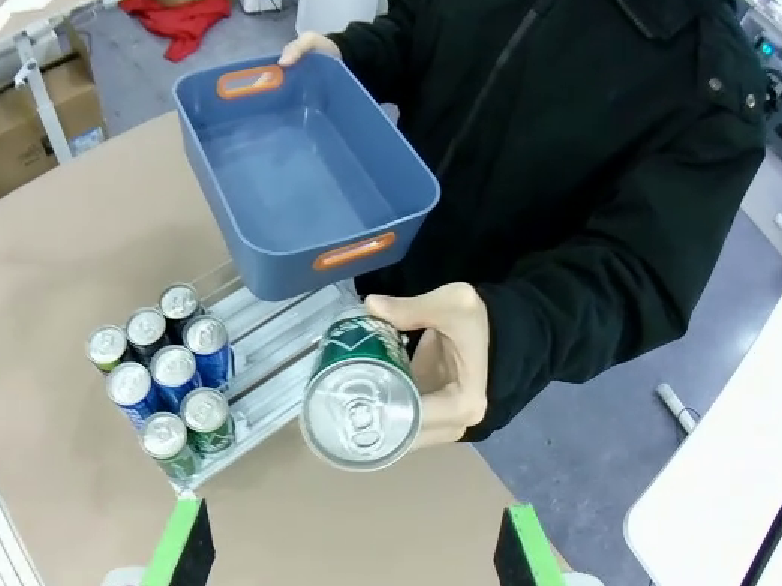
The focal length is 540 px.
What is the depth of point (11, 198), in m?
0.838
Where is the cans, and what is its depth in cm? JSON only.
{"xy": [162, 375], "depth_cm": 58.9}
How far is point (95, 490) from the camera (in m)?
0.662
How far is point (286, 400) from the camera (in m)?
0.739
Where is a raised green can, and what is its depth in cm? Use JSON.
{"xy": [361, 394], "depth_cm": 21.7}
